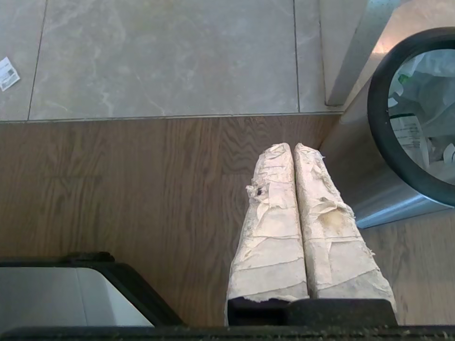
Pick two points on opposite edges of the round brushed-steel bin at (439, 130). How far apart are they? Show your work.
Real size ~ 20.0 cm
Opposite edges: (424, 31), (452, 208)
Size in pixels = sqrt((452 - 424)**2 + (208 - 31)**2) = 179 px
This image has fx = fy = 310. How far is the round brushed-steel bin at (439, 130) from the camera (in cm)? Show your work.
Depth = focal length * real size / size in pixels = 310 * 20.0 / 179 = 34.6 cm
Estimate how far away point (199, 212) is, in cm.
64.4
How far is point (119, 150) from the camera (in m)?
0.674
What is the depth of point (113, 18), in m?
0.748
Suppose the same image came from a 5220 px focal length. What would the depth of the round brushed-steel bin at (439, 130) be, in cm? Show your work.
Depth = focal length * real size / size in pixels = 5220 * 20.0 / 179 = 583.2 cm
